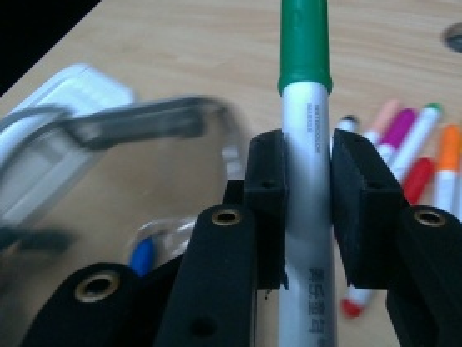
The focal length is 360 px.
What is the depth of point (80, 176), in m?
0.385
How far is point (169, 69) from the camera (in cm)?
45.1
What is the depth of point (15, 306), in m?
0.318
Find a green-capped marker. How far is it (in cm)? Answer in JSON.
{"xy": [304, 65], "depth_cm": 11.5}
